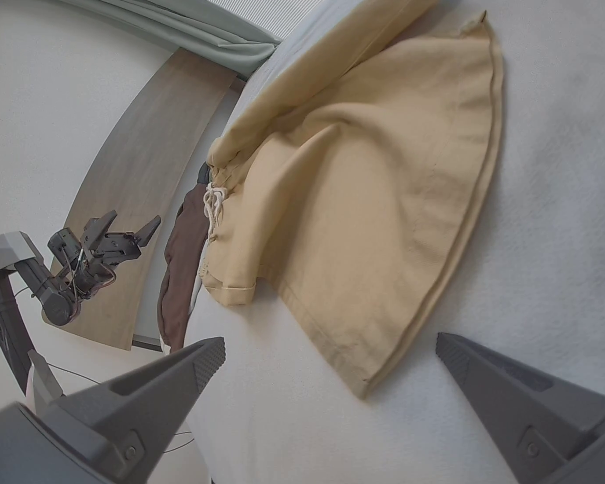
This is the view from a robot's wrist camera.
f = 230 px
Input: Which is closer to where the photo was taken from, the spot at pixel (302, 389) or the spot at pixel (496, 303)?
Output: The spot at pixel (496, 303)
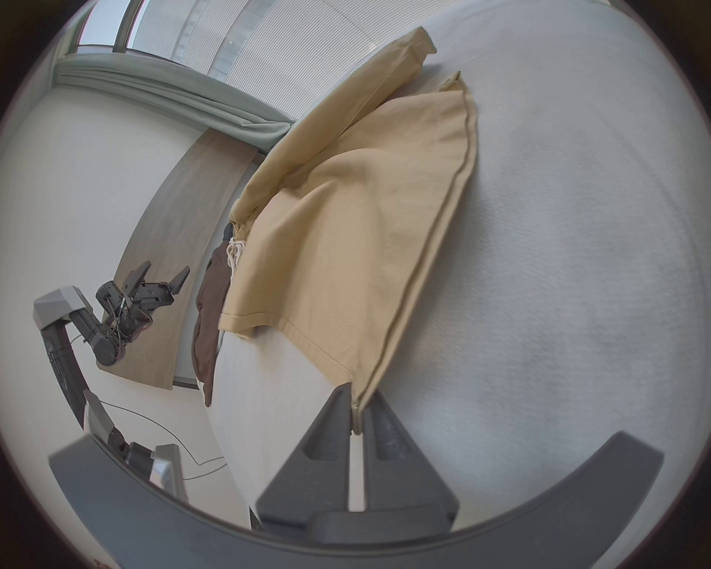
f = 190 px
Input: Which is closer to where the photo was taken from, the spot at pixel (208, 140) or the spot at pixel (277, 173)?
Output: The spot at pixel (277, 173)
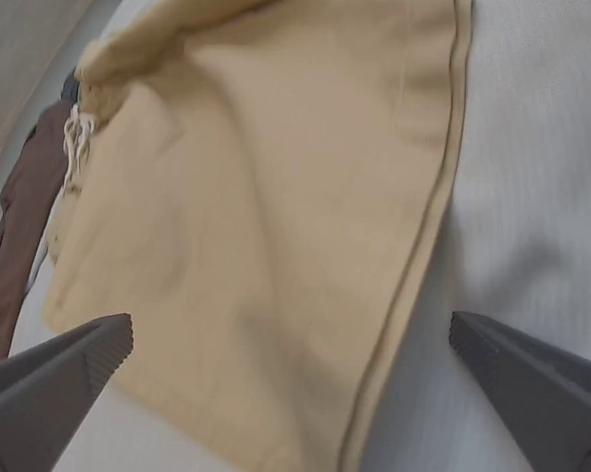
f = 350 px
Input: Which is closer to where the photo was taken from, the spot at pixel (180, 94) or the spot at pixel (479, 125)?
Output: The spot at pixel (479, 125)
